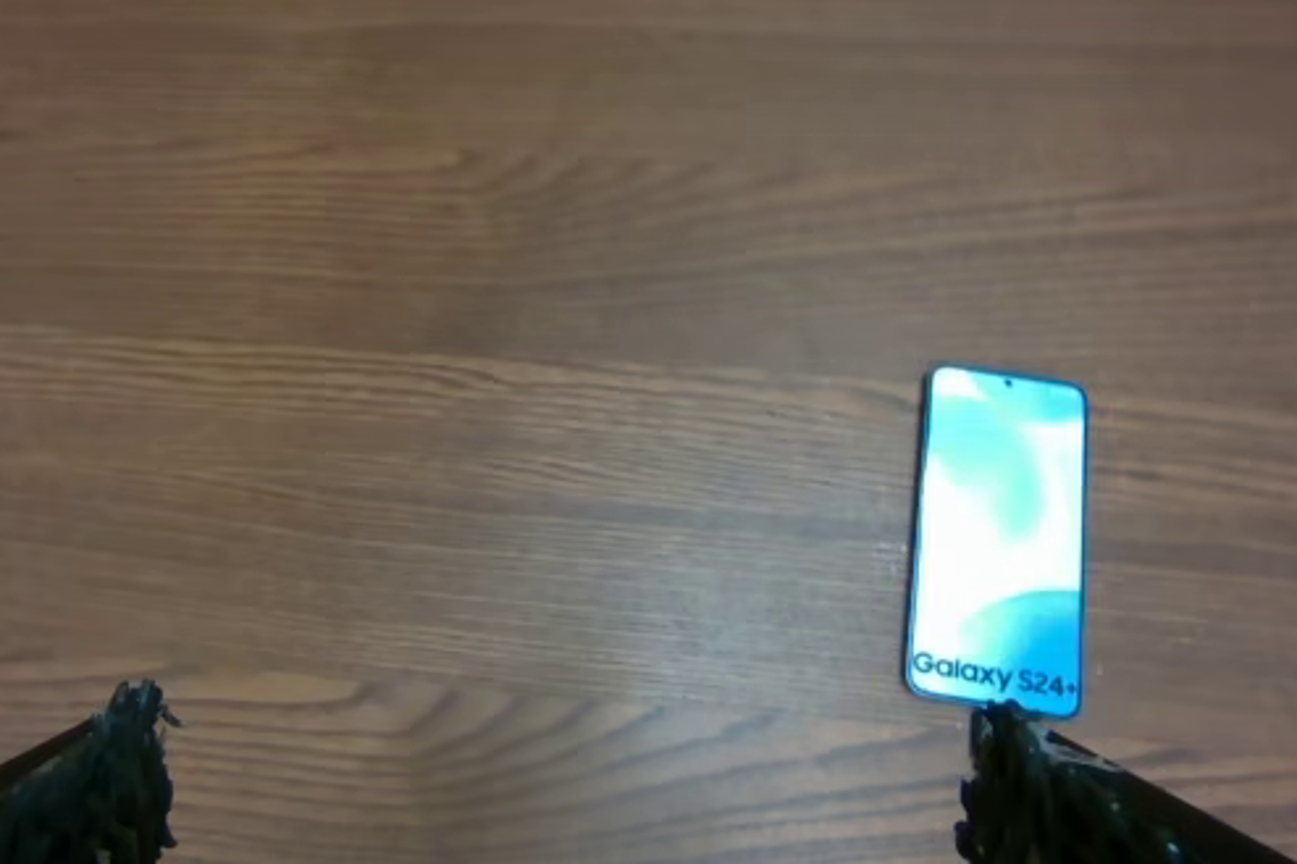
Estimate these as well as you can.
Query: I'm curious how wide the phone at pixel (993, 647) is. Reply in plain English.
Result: The phone at pixel (993, 647) is roughly 3.1 inches across.
